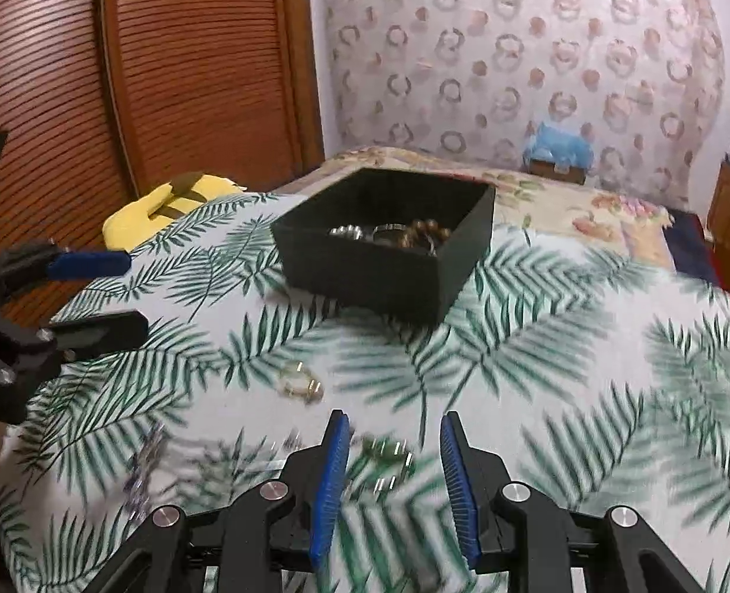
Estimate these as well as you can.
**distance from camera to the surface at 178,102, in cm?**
84.5

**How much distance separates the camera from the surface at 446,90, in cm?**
182.0

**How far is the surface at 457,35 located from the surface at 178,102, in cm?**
154.7

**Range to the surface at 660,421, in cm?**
14.4

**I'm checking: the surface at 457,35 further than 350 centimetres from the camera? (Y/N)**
N.

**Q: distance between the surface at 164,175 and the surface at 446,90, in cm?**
161.7

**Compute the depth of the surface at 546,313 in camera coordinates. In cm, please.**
22.5

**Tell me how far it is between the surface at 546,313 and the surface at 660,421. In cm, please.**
10.7

